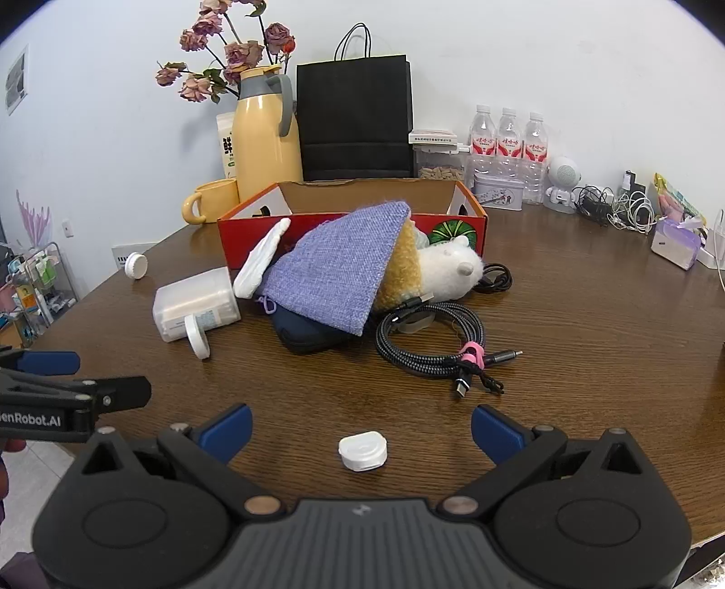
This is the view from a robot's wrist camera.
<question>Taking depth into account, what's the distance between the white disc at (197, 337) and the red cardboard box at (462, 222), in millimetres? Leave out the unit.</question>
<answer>294</answer>
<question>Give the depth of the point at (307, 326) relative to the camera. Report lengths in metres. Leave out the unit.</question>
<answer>0.265</answer>
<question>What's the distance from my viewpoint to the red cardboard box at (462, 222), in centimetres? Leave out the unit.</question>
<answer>35.4</answer>
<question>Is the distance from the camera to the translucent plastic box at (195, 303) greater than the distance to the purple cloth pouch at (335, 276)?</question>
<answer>Yes.</answer>
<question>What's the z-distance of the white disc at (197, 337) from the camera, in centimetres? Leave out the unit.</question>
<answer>25.2</answer>
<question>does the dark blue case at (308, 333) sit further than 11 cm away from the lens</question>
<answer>Yes.</answer>
